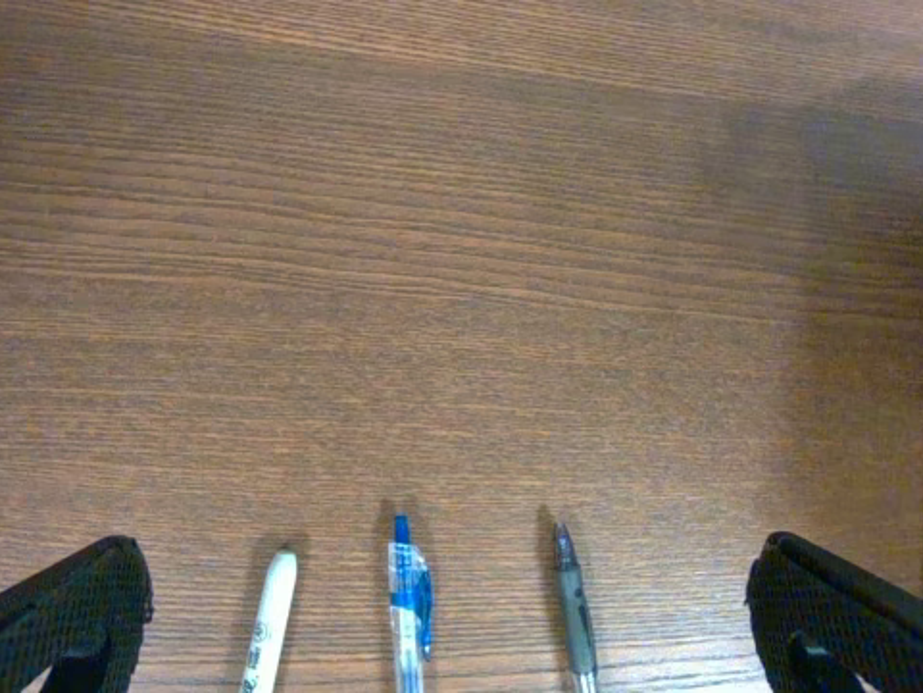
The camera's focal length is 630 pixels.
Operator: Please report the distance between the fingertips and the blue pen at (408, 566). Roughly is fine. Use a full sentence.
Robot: The straight-line distance between the gripper tips and the blue pen at (408, 566) is 15cm.
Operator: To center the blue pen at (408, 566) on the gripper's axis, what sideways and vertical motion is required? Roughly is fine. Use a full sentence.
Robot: To line the gripper up with the blue pen at (408, 566) in its own frame, it should move 2cm to the left and 11cm down.
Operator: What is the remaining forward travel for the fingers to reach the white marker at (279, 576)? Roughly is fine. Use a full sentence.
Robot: Depth-wise, along the approach, the white marker at (279, 576) lies in front of the fingers by 10cm.
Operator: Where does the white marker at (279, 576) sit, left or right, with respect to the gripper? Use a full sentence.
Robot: The lateral correction needed for the white marker at (279, 576) is to the left.
